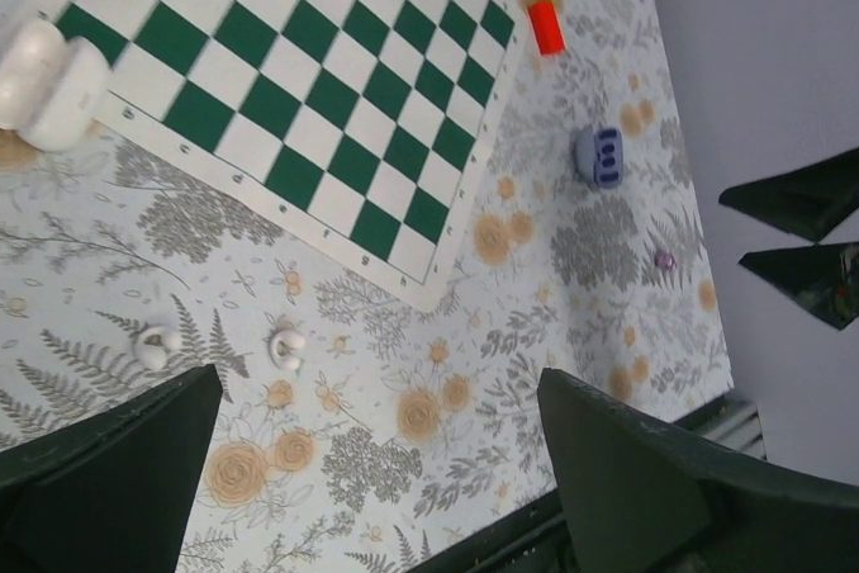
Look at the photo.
Of the charging case seen at column 43, row 89 and the green-white chessboard seen at column 319, row 102, which one is closer to the gripper's fingertips? Return JSON. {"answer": "charging case"}
To get the charging case seen at column 43, row 89 over to the white earbud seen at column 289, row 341, would it have to go right or left in the image? Return JSON. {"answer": "right"}
To get to the white earbud, does the charging case seen at column 43, row 89 need to travel up or down in the frame? Return JSON. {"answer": "down"}
Quick check: if the gripper pushes 10 centimeters straight ahead, do the fingertips stop short of the white earbud? Return JSON. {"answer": true}
